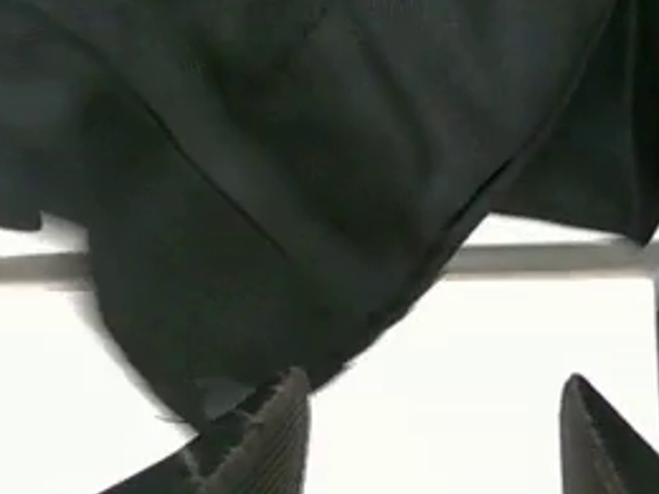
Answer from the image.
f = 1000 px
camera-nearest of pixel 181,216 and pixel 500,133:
Pixel 500,133
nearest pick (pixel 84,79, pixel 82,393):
Pixel 84,79
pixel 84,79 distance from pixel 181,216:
5.0cm
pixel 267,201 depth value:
28.5cm
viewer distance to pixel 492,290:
31.4cm
